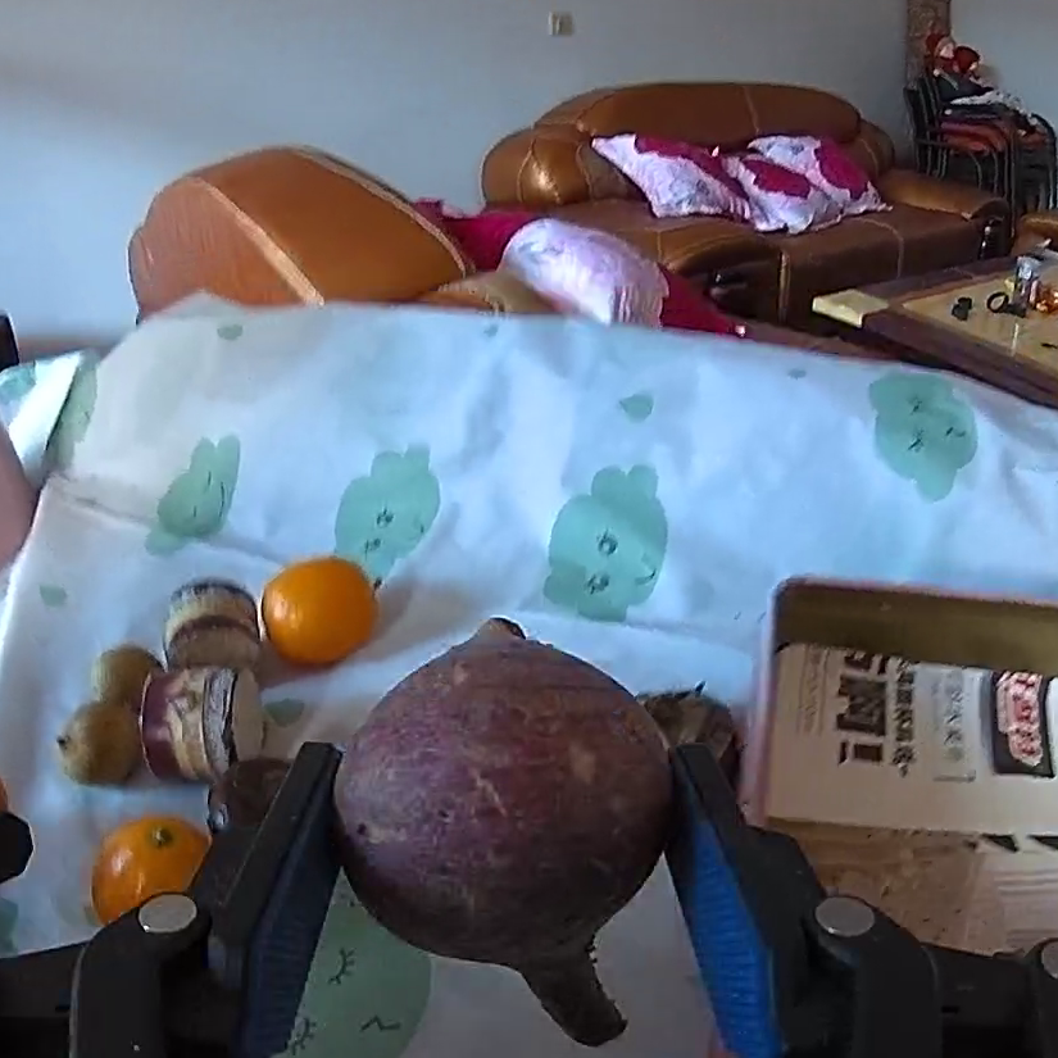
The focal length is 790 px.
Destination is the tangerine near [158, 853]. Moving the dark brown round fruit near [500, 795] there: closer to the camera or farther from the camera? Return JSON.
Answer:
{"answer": "farther"}
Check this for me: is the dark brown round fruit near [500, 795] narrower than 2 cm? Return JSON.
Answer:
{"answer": false}
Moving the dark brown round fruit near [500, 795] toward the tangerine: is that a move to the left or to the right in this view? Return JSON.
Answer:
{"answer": "left"}
